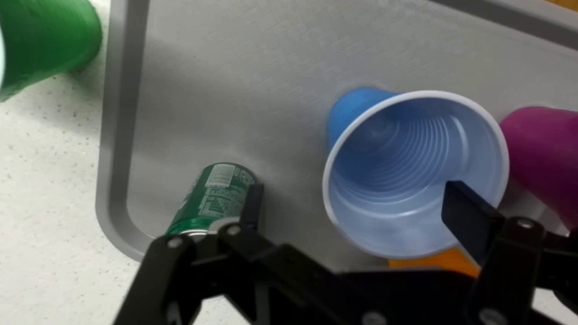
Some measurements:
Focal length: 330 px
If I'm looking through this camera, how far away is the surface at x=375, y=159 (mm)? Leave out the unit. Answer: 272
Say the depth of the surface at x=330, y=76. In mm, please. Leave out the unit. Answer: 261
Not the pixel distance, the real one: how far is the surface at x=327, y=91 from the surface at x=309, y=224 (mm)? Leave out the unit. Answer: 126
